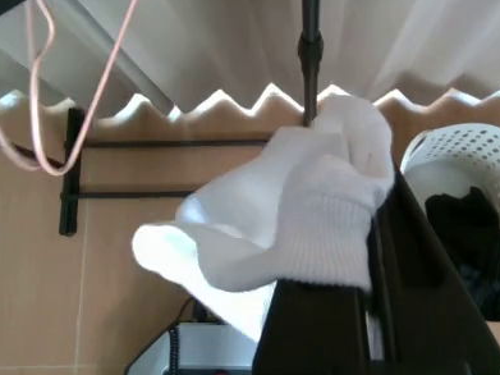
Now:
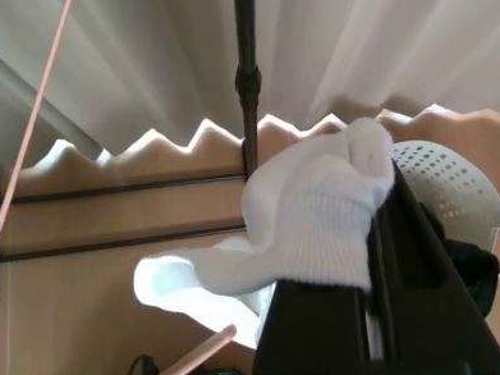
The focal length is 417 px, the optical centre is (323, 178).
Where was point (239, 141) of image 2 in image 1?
[301, 108]
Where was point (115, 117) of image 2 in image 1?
[187, 75]
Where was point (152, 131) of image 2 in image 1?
[220, 91]
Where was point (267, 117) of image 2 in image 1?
[331, 87]
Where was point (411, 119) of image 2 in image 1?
[479, 101]
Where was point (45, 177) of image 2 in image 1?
[123, 126]
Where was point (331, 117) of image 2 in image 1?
[396, 92]
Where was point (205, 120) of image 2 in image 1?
[270, 85]
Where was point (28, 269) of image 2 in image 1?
[103, 208]
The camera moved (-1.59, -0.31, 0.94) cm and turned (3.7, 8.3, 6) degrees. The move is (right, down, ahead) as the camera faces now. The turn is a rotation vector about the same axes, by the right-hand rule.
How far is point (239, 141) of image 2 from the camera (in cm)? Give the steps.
Same point in image 1: (301, 108)
Lens distortion: small
With the camera's turn undone = (301, 108) rotated by (-3.7, -8.3, -6) degrees = (234, 140)
Shift in x = 234 − 239 = -5 px, too small to triangulate
Depth by eye ≈ 136.9 cm
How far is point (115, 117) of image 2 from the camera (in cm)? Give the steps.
Same point in image 1: (187, 75)
Lens distortion: small
With the camera's turn undone = (187, 75) rotated by (-3.7, -8.3, -6) degrees = (109, 116)
Shift in x = 109 − 115 = -6 px, too small to triangulate
Depth by eye ≈ 108.4 cm
